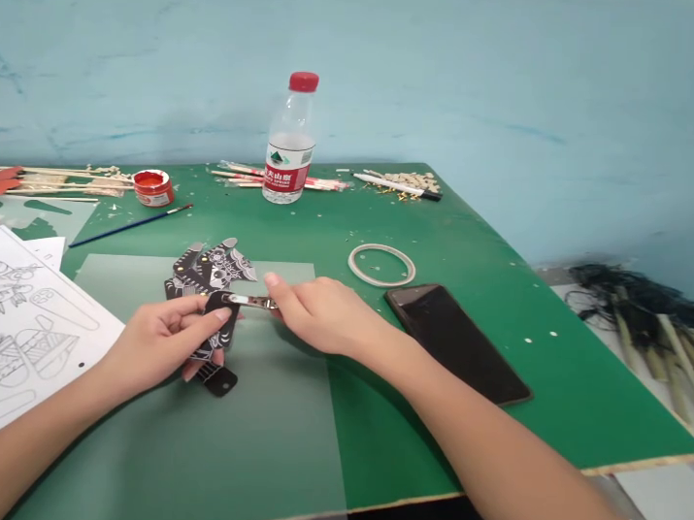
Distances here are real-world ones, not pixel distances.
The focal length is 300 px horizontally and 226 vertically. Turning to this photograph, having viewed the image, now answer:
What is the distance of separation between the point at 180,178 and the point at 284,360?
1.362 ft

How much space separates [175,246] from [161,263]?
0.130 ft

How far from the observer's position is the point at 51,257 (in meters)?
0.302

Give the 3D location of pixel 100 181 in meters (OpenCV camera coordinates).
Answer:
(-0.395, -0.171, 0.402)

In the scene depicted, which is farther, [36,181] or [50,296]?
[36,181]

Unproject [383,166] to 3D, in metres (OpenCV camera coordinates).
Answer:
(0.070, -0.257, 0.661)

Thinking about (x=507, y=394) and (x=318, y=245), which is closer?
(x=507, y=394)

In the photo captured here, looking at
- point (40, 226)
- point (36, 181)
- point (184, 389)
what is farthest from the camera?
point (36, 181)

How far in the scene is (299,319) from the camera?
10.47 inches

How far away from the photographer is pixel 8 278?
26.9 cm

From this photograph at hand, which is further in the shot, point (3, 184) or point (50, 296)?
point (3, 184)

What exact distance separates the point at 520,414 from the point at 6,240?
26.04 inches

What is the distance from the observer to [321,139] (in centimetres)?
59.3

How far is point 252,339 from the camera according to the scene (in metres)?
0.323

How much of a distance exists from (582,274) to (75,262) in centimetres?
194.8

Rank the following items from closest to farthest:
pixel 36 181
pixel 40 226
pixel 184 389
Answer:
pixel 184 389, pixel 40 226, pixel 36 181

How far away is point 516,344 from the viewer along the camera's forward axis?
0.429 metres

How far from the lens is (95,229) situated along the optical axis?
1.142 ft

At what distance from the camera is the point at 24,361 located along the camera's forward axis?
0.231 m

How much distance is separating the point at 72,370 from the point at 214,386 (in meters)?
0.142

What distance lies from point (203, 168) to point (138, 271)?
0.290m

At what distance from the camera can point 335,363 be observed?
13.09 inches

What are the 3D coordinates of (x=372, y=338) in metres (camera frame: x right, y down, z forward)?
(0.019, 0.087, 0.279)
